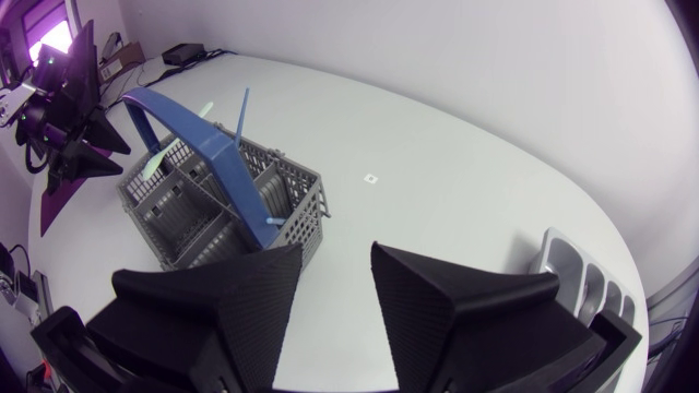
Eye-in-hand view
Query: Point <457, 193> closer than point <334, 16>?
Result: Yes.
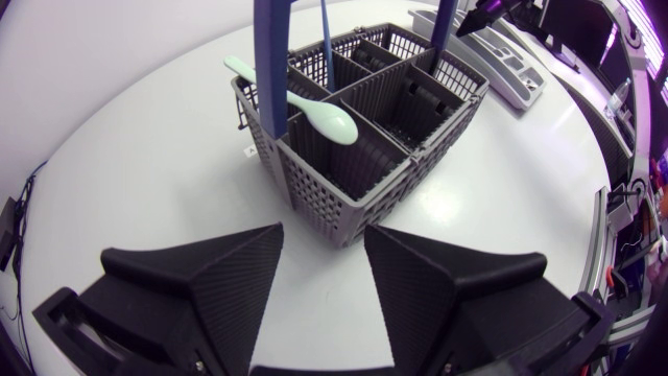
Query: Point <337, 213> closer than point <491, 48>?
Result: Yes.
